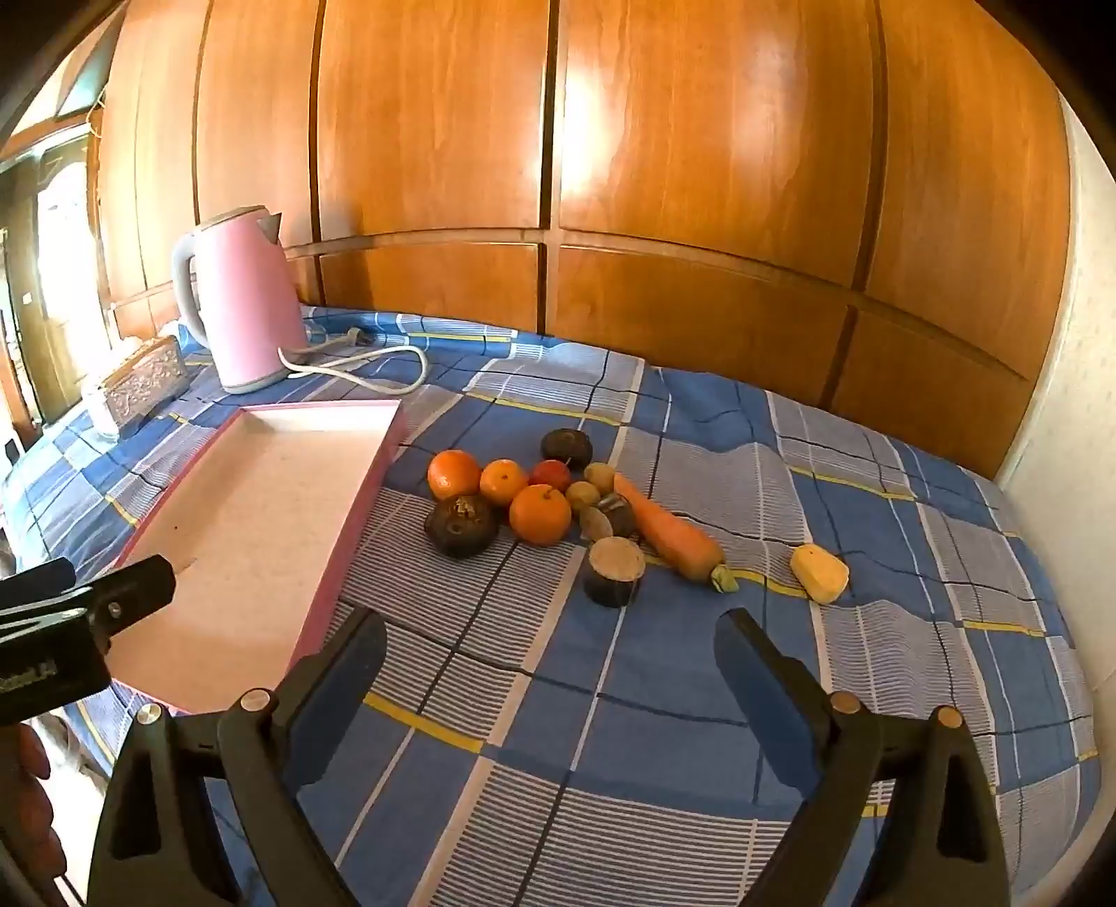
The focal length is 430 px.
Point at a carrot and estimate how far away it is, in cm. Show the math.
Position in the image: (676, 540)
Edge pixels: (658, 554), (686, 519)
Apparent size = √((686 − 658)² + (554 − 519)²) = 45 px
Physical size ≈ 2.9 cm
Depth = focal length × physical size ÷ apparent size = 430 × 2.9 ÷ 45 = 27.7 cm
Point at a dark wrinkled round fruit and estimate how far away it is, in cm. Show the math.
Position in the image: (462, 524)
Edge pixels: (430, 538), (495, 513)
Apparent size = √((495 − 430)² + (538 − 513)²) = 70 px
Physical size ≈ 4.5 cm
Depth = focal length × physical size ÷ apparent size = 430 × 4.5 ÷ 70 = 27.6 cm
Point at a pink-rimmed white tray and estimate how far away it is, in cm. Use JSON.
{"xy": [257, 527], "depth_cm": 25.9}
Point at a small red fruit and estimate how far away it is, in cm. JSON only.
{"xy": [552, 474], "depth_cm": 30.0}
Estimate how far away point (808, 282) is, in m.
0.40
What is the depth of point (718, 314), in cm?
46.9
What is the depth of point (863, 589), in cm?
25.0
